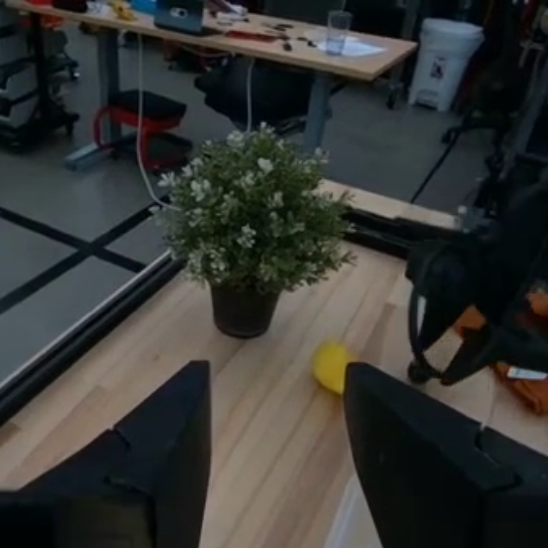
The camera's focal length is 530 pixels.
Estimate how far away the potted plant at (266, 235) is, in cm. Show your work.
Real size ≈ 15.8 cm
Endpoints: (207, 144), (299, 286)
Apparent size = √((299 − 207)² + (286 − 144)²) = 169 px
Distance from the camera = focal length × real size / apparent size = 530 × 15.8 / 169 = 49.6 cm
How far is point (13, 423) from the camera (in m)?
0.476
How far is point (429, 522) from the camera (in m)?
0.072
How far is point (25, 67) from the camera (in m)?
2.998
